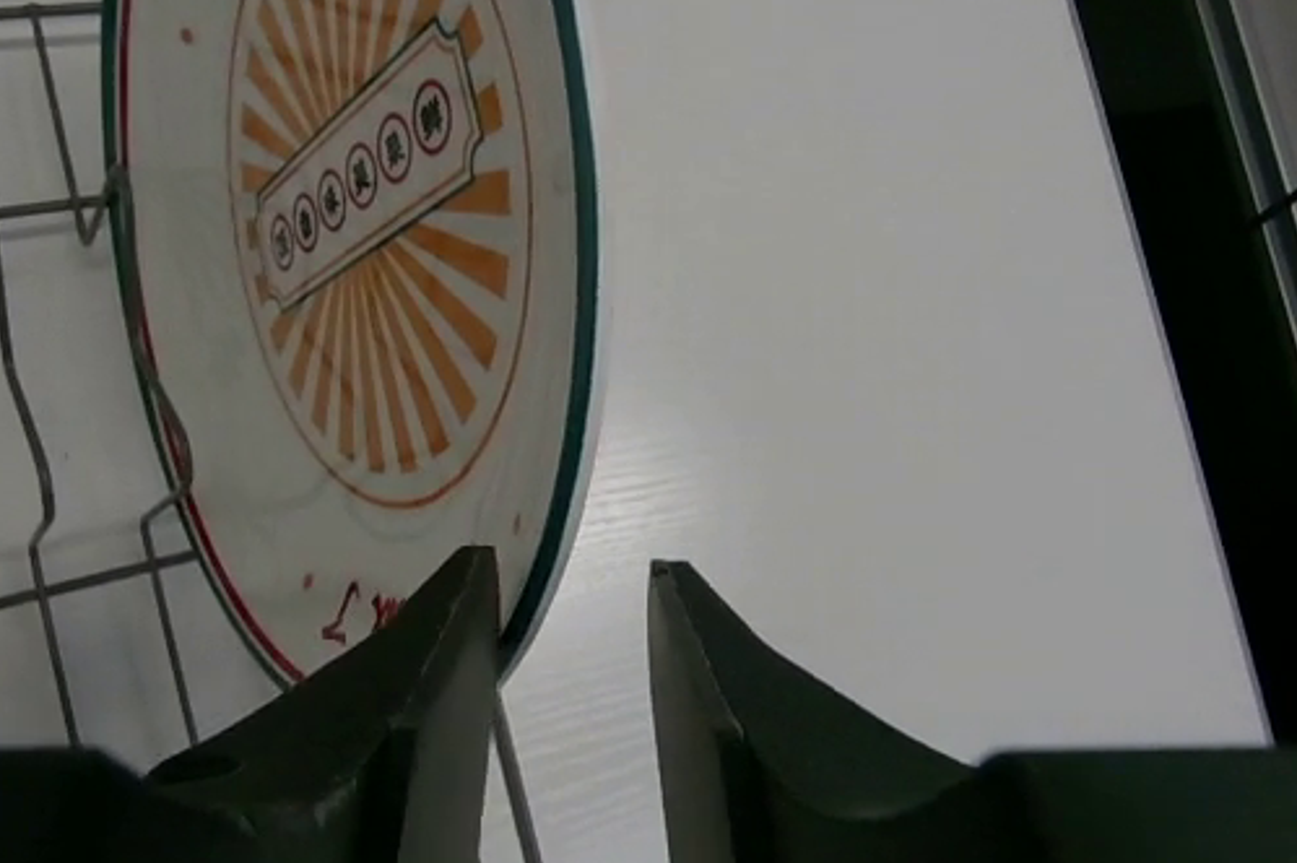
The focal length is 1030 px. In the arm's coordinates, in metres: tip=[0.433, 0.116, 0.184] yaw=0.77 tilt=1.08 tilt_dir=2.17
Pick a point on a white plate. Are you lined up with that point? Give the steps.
White plate: at (359, 191)
Spot straight below the gripper: (385, 615)
Gap right in the image ≈ -0.029 m
Gap up in the image ≈ 0.071 m
Image right, in the arm's axes = (cos(yaw), sin(yaw)) = (cos(0.77), sin(0.77)) = (0.718, 0.696)
Image up, in the arm's axes = (-sin(yaw), cos(yaw)) = (-0.696, 0.718)
Move = gap right × image right + gap up × image up = -0.029 × (0.718, 0.696) + 0.071 × (-0.696, 0.718) = (-0.070, 0.031) m
Target = tip + move = (0.433, 0.116) + (-0.070, 0.031) = (0.363, 0.147) m
Distance to move = √((-0.070)² + 0.031²) = 0.077 m
Lined up (within 0.02 m)? 0.077 ≥ 0.02, so no
